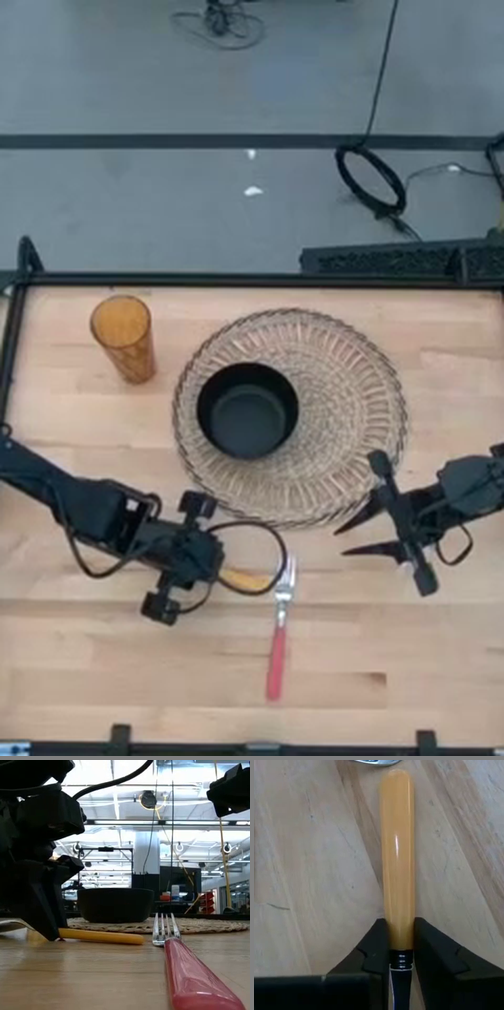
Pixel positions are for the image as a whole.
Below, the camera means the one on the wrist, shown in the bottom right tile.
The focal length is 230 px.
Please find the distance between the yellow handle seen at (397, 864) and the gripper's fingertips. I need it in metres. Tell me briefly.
Measured from the fingertips, the yellow handle seen at (397, 864) is 0.031 m away.
